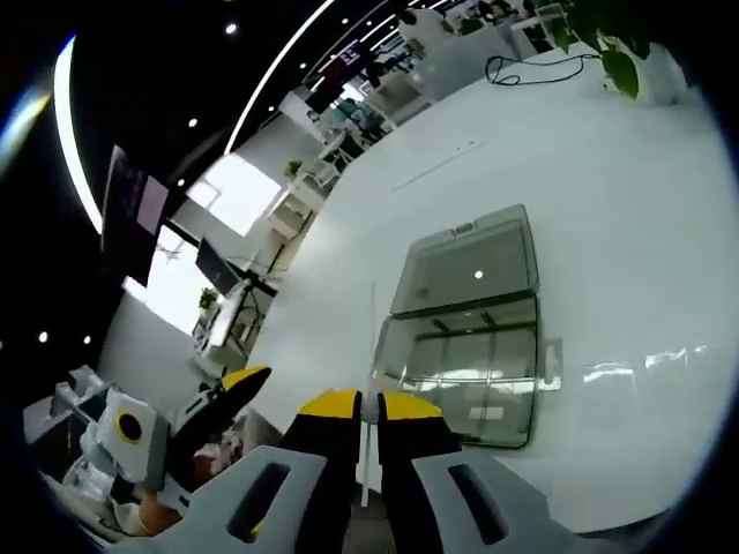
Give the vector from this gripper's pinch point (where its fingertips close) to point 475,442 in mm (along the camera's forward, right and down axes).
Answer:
(34, 84, 74)

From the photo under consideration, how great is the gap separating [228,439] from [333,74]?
10.390 ft

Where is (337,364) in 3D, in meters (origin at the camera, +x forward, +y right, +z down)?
(0.359, -0.051, 0.126)

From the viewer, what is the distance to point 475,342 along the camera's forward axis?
0.218 m

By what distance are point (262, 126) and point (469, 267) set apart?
6690 millimetres

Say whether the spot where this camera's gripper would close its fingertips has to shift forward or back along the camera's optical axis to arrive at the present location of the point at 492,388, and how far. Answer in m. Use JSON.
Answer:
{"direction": "forward", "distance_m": 0.054}

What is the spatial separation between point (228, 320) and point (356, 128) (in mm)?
3730

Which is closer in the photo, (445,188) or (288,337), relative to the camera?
(445,188)

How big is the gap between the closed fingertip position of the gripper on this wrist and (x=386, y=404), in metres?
0.034

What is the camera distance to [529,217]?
23.9 cm

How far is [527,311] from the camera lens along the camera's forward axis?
17.8 cm

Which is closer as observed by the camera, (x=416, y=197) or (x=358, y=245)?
(x=416, y=197)

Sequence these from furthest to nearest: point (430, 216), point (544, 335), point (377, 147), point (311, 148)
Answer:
point (311, 148)
point (377, 147)
point (430, 216)
point (544, 335)

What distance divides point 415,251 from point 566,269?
193 millimetres

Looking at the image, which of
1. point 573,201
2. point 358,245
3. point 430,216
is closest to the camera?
point 573,201

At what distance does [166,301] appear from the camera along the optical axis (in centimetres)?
335.1

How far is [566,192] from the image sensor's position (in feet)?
0.682

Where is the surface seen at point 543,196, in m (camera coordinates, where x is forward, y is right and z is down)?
(0.234, 0.214, -0.106)

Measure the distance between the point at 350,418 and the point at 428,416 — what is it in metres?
0.031

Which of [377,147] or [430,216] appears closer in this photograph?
[430,216]

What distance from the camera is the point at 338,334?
401 millimetres

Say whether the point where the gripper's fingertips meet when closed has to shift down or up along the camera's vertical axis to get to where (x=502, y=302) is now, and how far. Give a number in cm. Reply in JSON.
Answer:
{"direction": "up", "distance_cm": 4.4}

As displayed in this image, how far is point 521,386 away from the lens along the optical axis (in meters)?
0.161

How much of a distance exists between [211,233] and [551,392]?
531.1 cm

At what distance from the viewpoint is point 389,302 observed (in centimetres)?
34.8

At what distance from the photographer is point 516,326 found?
0.192m

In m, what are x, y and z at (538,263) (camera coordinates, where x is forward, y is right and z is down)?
(0.205, 0.170, -0.019)
